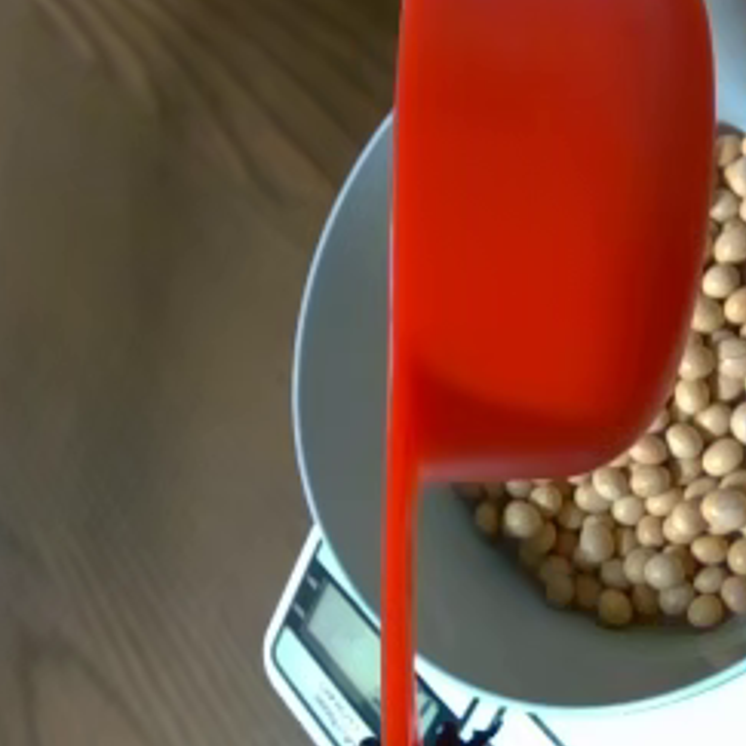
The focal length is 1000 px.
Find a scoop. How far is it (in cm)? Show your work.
Pixel: (554, 105)
Edges: (390, 387), (663, 394)
Size in pixels = √((663 − 390)² + (394 − 387)²) = 273 px
True size ≈ 2.6 cm
Distance from the camera = focal length × true size / size in pixels = 1000 × 2.6 / 273 = 9.5 cm
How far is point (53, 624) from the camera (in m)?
0.41
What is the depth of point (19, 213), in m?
0.47
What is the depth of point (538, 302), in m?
0.09
